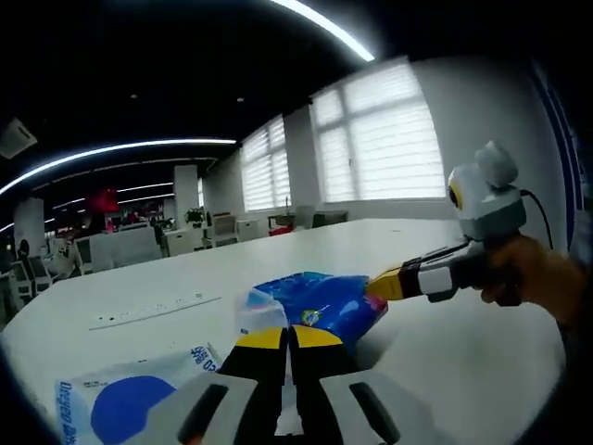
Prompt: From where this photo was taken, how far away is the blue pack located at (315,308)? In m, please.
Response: about 0.18 m

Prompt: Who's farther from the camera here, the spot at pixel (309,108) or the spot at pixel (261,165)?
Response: the spot at pixel (261,165)

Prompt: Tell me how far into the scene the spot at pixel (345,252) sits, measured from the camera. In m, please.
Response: about 0.62 m

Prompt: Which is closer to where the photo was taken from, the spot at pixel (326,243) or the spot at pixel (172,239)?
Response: the spot at pixel (326,243)

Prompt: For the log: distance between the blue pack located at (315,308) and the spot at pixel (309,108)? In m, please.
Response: about 3.11 m

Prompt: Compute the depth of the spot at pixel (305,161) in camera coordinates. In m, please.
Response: about 2.79 m

